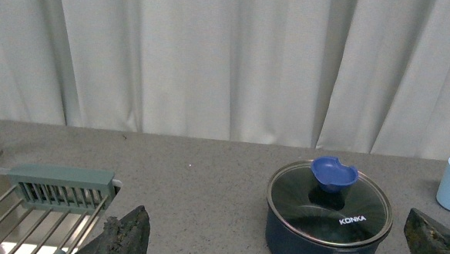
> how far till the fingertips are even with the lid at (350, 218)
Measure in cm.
23.1 centimetres from the fingertips.
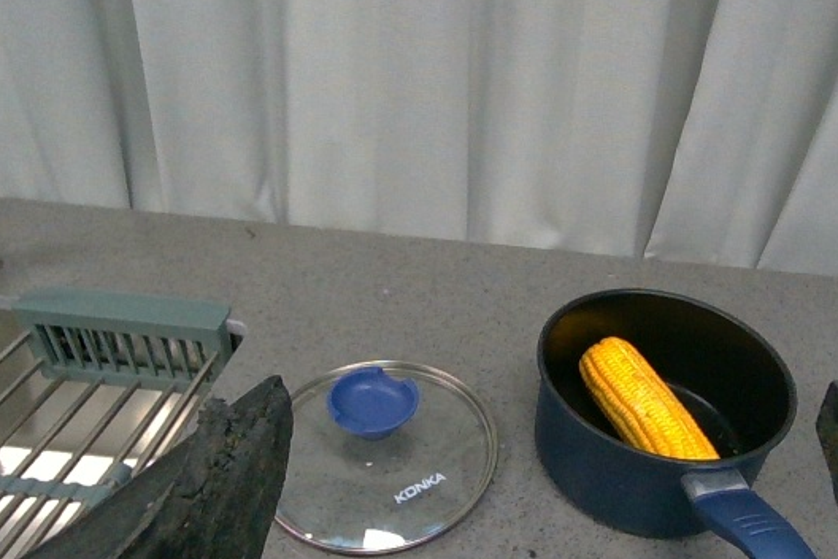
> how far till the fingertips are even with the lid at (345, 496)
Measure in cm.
21.7 centimetres from the fingertips.
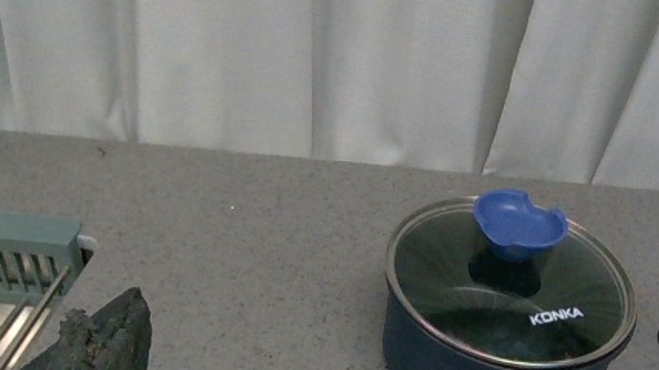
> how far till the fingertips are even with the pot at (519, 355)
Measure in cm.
18.7 centimetres from the fingertips.
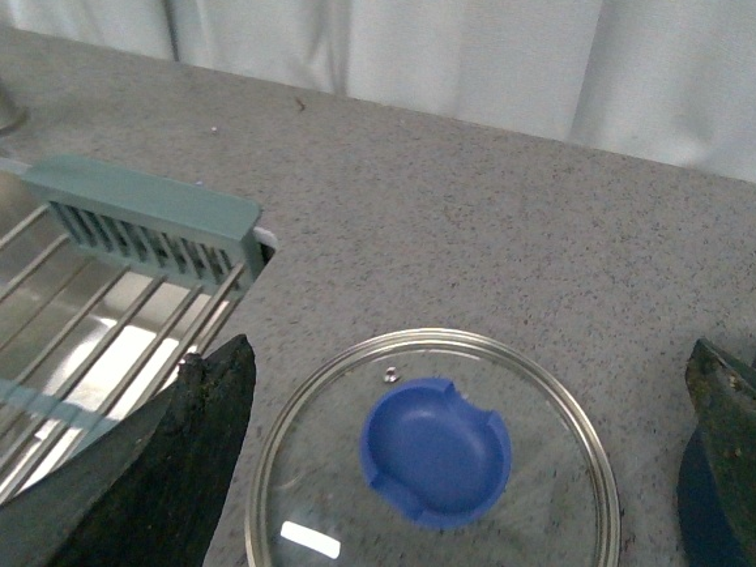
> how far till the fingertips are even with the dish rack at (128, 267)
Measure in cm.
28.6 centimetres from the fingertips.
